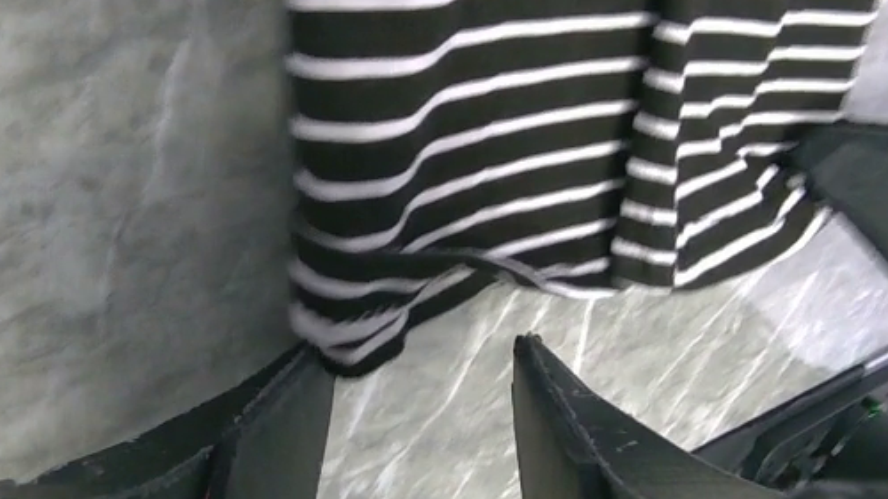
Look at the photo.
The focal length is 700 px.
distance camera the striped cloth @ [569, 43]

14.0 centimeters

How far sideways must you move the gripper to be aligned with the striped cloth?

3.0 centimeters right

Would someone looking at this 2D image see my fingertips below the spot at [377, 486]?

no

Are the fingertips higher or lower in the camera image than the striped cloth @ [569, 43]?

lower

